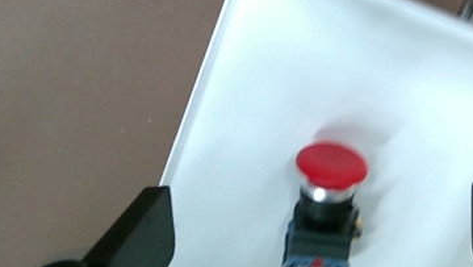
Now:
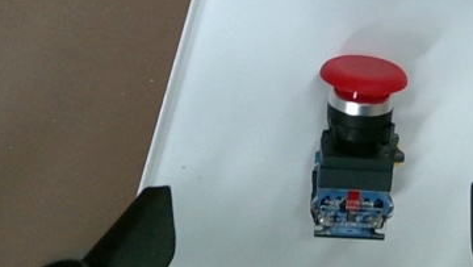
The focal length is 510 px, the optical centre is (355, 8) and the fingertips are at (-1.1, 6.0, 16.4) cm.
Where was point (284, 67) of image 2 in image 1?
[266, 148]
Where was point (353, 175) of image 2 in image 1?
[318, 246]
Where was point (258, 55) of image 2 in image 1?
[245, 138]
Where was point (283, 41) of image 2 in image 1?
[266, 127]
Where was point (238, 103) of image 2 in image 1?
[226, 175]
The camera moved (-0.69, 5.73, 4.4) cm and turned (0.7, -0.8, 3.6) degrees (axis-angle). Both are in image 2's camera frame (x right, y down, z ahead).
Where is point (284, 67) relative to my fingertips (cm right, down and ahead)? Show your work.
Same point in image 1: (266, 148)
Lens distortion: small
With the camera's turn undone = (266, 148) rotated by (-0.7, 0.8, -3.6) degrees = (282, 160)
Shift in y = 160 − 67 = 93 px
Pixels from centre = 160 − 8 = 152 px
Depth = (focal length × move down − pixels from centre × move ahead) ÷ shift = (510 × 5.73 − 152 × 4.4) ÷ 93 = (2922.3 − 668.8) ÷ 93 = 2253.5 ÷ 93 = 24.2 cm
Right of the camera = (x − centre x) × depth ÷ focal length = (284 − 355) × 24.2 ÷ 510 = -3.4 cm
Down from the camera = (y − centre y) × depth ÷ focal length = (67 − 8) × 24.2 ÷ 510 = 2.8 cm
From the fingertips = (right, down, depth) − fingertips = (-3.4, 2.8, 24.2) − (-1.1, 6.0, 16.4) = (-2.3, -3.2, 7.8) cm
Between the fingers? no
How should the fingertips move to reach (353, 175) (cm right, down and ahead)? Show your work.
Same point in image 1: (318, 246)
Lens distortion: small
With the camera's turn undone = (318, 246) rotated by (-0.7, 0.8, -3.6) degrees = (340, 255)
Shift in y = 255 − 175 = 80 px
Pixels from centre = 255 − 8 = 247 px
Depth = (focal length × move down − pixels from centre × move ahead) ÷ shift = (510 × 5.73 − 247 × 4.4) ÷ 80 = (2922.3 − 1086.8) ÷ 80 = 1835.5 ÷ 80 = 22.9 cm
Right of the camera = (x − centre x) × depth ÷ focal length = (353 − 355) × 22.9 ÷ 510 = -0.1 cm
Down from the camera = (y − centre y) × depth ÷ focal length = (175 − 8) × 22.9 ÷ 510 = 7.5 cm
From the fingertips = (right, down, depth) − fingertips = (-0.1, 7.5, 22.9) − (-1.1, 6.0, 16.4) = (1.0, 1.5, 6.5) cm
Between the fingers? no
